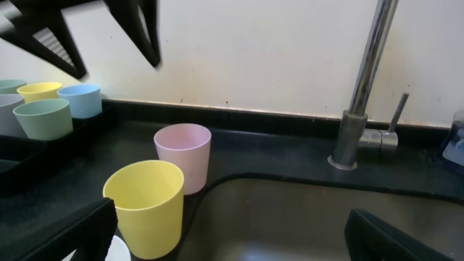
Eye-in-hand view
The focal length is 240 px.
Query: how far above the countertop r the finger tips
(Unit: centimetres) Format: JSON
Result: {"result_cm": 16.1}
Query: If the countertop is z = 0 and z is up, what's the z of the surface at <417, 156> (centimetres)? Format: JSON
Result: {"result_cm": 0.0}
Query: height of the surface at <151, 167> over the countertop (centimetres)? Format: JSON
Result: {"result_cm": 7.6}
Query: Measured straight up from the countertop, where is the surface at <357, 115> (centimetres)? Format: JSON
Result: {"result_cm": 9.2}
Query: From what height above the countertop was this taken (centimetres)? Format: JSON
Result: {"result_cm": 23.7}
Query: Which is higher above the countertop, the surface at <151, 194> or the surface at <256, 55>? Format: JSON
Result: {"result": "surface at <256, 55>"}
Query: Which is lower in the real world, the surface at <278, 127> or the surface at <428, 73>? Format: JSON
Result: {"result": "surface at <278, 127>"}
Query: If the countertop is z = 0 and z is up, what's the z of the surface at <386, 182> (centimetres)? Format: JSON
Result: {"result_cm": 0.0}
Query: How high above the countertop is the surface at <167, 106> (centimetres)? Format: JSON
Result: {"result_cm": 4.4}
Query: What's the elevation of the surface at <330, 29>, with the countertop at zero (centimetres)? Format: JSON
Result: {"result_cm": 20.3}
